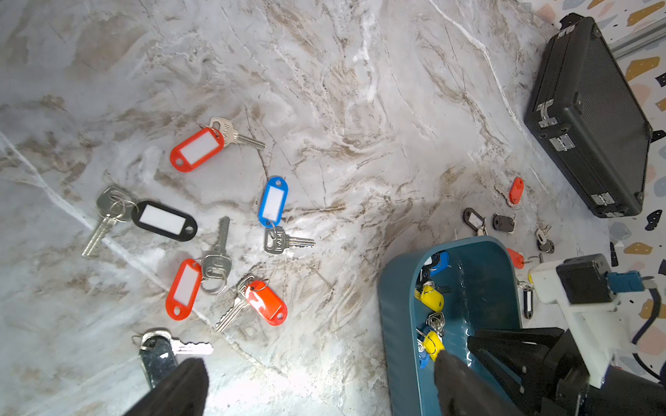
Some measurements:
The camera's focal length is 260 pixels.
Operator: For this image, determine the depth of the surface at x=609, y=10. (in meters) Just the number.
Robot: 0.575
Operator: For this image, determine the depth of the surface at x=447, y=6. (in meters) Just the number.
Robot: 0.409
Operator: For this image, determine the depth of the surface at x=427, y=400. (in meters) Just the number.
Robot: 0.314
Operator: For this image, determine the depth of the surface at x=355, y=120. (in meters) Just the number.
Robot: 0.310
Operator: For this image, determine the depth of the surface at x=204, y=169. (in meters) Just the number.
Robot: 0.228
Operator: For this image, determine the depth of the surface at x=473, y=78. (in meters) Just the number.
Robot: 0.421
